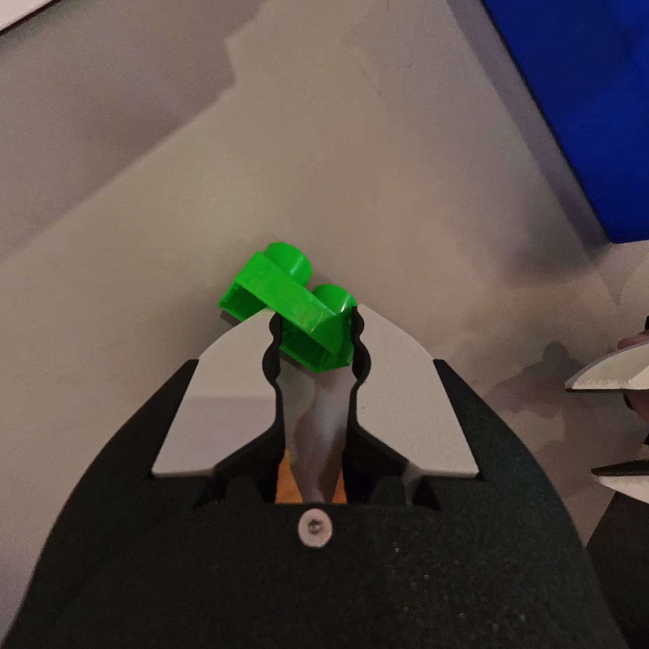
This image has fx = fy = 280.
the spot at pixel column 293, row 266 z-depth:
5.2 inches
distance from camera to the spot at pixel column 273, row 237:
6.3 inches
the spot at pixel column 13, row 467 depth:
4.8 inches
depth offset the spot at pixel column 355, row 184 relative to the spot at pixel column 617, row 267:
-3.0 inches
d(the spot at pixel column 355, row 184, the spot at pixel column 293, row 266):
3.1 inches
